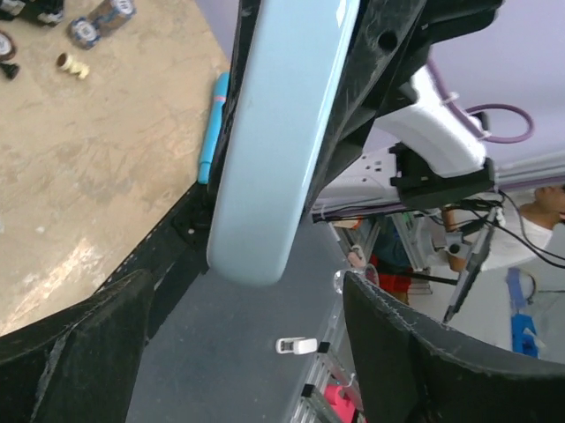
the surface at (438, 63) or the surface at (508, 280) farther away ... surface at (508, 280)
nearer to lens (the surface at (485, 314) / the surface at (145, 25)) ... surface at (145, 25)
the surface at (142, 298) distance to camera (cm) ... 13.2
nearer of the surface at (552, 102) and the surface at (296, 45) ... surface at (296, 45)
